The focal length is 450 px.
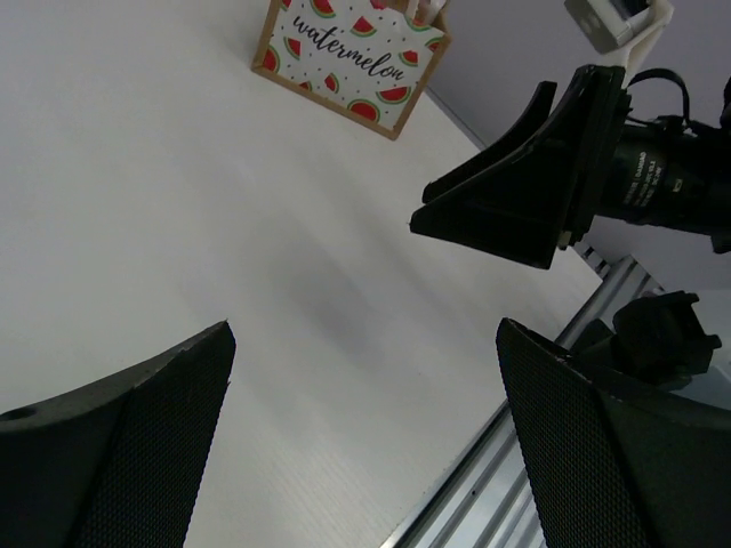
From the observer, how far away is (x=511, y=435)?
0.447 meters

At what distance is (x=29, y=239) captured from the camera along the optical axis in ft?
1.156

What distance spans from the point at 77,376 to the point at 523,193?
1.062 ft

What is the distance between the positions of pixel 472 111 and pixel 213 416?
0.796 meters

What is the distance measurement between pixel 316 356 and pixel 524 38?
2.022 feet

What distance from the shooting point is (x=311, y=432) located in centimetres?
36.7

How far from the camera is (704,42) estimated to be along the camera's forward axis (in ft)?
1.866

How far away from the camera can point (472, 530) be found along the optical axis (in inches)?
14.88

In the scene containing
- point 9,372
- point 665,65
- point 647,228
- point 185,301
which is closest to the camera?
point 9,372

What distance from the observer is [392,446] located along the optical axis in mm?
390

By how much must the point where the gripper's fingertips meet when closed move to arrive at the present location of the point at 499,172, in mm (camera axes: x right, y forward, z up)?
(71, 87, 73)

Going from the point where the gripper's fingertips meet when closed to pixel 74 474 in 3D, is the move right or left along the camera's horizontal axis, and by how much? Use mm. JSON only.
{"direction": "left", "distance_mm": 45}

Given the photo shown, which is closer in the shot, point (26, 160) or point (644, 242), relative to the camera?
point (26, 160)

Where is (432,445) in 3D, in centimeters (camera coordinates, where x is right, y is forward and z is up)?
(5.7, 40.7, -15.4)

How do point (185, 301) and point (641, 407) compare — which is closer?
point (641, 407)

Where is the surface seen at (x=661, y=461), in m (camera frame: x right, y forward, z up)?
(0.042, 0.064, -0.027)

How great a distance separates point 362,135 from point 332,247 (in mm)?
211

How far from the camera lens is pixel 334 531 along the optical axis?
335mm

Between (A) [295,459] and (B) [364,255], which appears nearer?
(A) [295,459]

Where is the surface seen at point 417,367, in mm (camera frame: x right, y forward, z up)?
(48, 447, -89)

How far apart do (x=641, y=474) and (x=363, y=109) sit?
0.607 m

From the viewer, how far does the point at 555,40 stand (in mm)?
675

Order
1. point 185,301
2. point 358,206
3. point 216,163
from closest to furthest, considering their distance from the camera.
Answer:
point 185,301 < point 216,163 < point 358,206

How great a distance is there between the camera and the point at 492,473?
417 mm

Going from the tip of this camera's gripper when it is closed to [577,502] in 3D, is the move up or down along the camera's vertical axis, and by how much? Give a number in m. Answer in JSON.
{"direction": "down", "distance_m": 0.029}

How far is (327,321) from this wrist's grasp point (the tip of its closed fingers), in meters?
0.284

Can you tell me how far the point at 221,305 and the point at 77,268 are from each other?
115 mm
